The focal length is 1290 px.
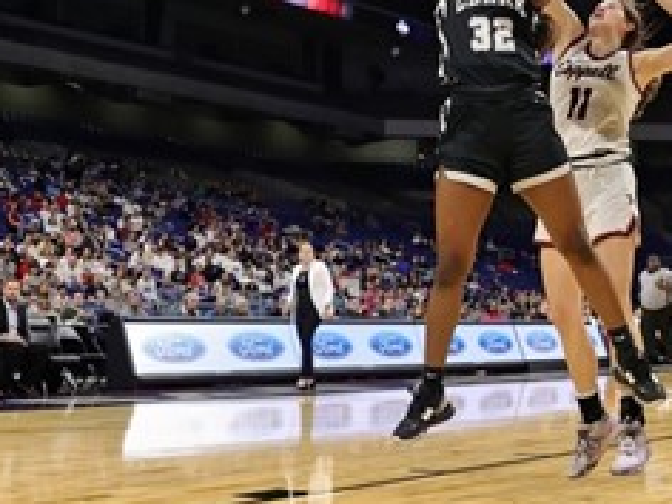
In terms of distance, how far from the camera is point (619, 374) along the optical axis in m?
5.26

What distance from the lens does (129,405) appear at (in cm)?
1179

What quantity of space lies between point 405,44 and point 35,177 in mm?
11648

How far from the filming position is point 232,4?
91.5 feet

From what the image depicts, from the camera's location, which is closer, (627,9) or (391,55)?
(627,9)

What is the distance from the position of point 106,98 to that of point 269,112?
3.58 m

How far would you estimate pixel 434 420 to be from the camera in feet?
16.9

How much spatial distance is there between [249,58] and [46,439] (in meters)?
23.4

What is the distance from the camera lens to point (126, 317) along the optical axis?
14.3 meters

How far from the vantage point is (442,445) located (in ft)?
24.4

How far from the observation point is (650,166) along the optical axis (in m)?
36.2

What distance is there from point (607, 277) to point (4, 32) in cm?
2025

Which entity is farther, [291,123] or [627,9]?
[291,123]

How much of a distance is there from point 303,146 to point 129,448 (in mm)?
26125

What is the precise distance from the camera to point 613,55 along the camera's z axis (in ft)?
18.5

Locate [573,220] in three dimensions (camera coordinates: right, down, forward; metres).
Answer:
(0.92, -0.12, 4.94)

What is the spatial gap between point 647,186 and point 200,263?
66.5 ft

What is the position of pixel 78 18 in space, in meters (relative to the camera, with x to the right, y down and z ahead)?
(-5.35, -4.90, 27.26)

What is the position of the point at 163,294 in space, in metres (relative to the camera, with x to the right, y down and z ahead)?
(-2.38, 0.57, 18.48)

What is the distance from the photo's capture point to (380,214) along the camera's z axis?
3086 cm
